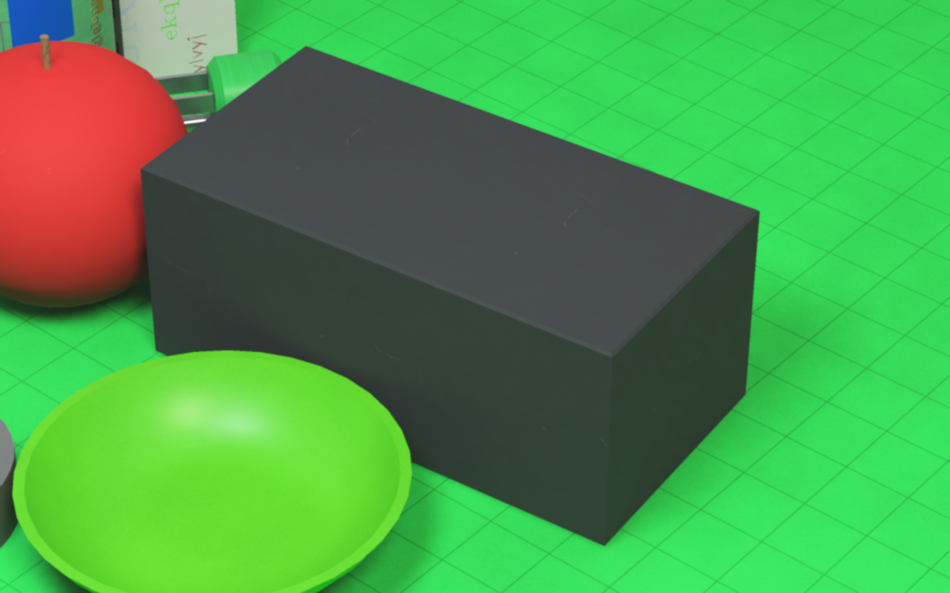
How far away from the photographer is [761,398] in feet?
2.590

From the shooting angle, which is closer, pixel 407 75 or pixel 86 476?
pixel 86 476

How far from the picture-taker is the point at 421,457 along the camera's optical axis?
2.500 ft

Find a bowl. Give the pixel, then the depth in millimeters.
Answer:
(212, 477), 755 millimeters

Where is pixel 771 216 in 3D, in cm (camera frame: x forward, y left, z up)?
(86.1, -9.2, 2.5)

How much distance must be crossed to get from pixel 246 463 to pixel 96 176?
9.2cm

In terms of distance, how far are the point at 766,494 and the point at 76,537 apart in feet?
0.610

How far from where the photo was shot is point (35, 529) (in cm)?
71.0

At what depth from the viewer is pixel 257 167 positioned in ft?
2.513

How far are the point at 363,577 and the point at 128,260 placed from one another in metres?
0.127

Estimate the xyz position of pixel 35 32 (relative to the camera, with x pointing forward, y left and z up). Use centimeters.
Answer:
(85.2, 13.5, 8.1)

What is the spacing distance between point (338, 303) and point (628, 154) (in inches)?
6.70

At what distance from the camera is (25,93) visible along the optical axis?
0.783 meters

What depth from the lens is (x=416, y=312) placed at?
733 mm

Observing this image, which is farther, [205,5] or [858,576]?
[205,5]

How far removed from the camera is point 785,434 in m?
0.777

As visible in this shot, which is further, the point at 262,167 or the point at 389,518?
the point at 262,167

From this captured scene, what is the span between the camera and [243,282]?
767mm
